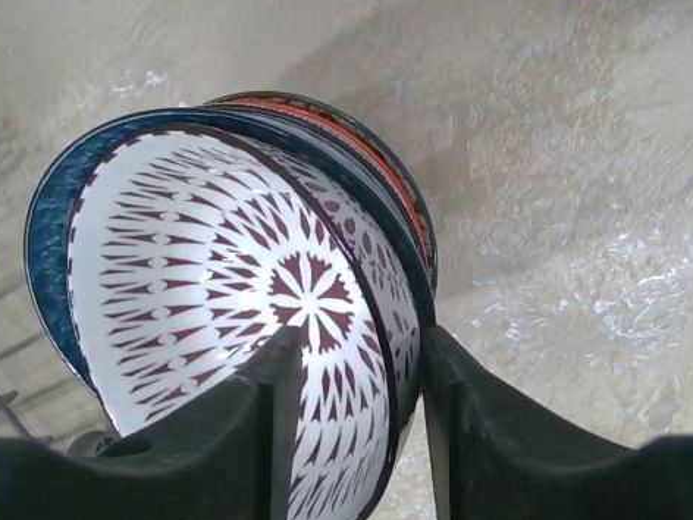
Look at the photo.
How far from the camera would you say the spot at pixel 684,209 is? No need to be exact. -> 9 inches.
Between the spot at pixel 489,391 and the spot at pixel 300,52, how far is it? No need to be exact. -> 7 inches.
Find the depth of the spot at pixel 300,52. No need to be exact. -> 9 inches.
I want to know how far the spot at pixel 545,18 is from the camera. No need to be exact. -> 8 inches.
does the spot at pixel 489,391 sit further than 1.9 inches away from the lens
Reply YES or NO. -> YES.
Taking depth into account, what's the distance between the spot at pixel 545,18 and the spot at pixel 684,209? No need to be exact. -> 4 inches.
